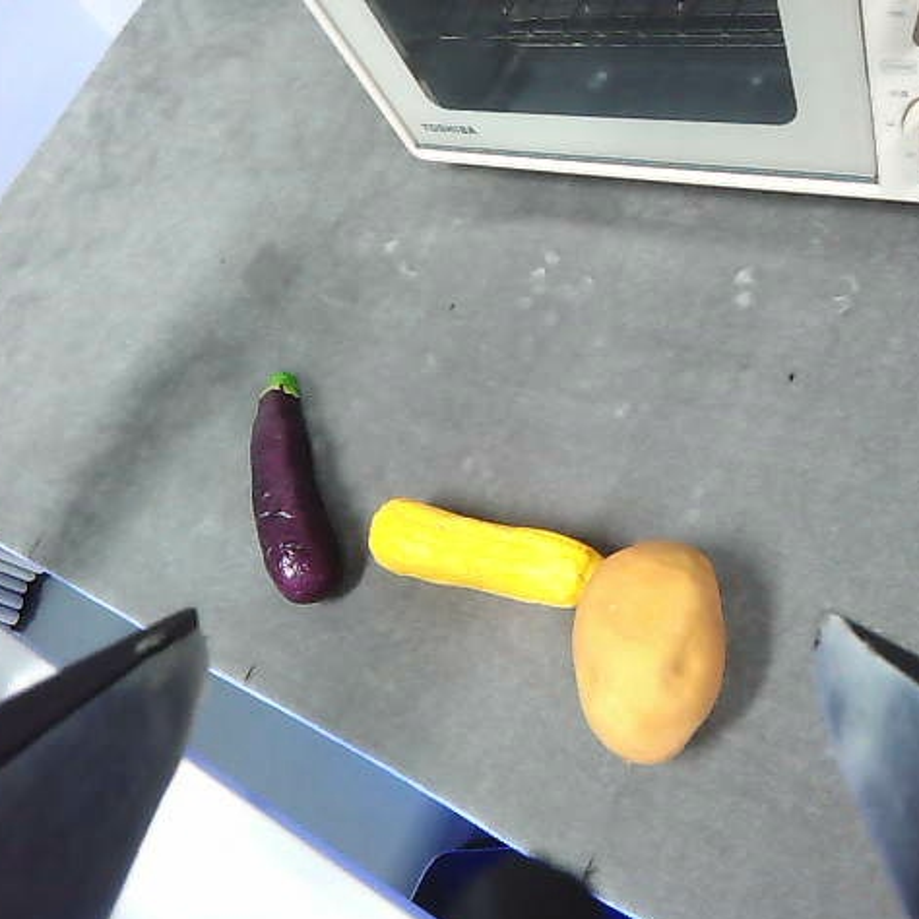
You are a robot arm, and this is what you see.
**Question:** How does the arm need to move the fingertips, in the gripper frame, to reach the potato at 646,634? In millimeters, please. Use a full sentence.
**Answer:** Expressed in the hand's own frame, the displacement to the potato at 646,634 is 53 mm right, 117 mm down and 183 mm forward.

